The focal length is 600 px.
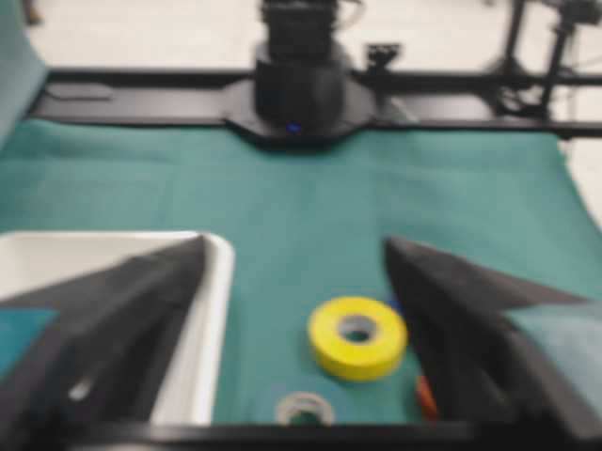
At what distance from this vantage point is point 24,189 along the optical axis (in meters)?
0.70

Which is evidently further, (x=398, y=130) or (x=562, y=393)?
(x=398, y=130)

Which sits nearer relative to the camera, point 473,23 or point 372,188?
point 372,188

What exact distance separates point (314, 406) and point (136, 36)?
297.5cm

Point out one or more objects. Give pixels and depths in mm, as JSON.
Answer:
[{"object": "yellow roll", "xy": [357, 336], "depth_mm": 513}]

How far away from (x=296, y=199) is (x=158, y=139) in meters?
0.22

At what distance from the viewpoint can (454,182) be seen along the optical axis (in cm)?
72.4

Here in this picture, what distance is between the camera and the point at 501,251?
24.24 inches

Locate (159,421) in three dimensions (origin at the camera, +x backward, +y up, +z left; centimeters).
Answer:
(-43.9, -14.8, 10.3)

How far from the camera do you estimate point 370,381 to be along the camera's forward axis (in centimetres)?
47.5

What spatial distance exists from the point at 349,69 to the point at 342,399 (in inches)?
22.30

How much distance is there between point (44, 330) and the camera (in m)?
0.09

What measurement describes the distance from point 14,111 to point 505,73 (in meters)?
0.71

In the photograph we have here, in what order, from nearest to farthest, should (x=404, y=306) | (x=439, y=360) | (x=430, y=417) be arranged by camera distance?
(x=439, y=360) → (x=404, y=306) → (x=430, y=417)

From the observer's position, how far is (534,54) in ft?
8.07

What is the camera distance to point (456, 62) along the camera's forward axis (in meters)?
2.78

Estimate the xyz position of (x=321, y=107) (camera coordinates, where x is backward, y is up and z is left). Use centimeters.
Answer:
(-76.0, 14.4, -2.8)

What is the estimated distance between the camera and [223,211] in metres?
0.66
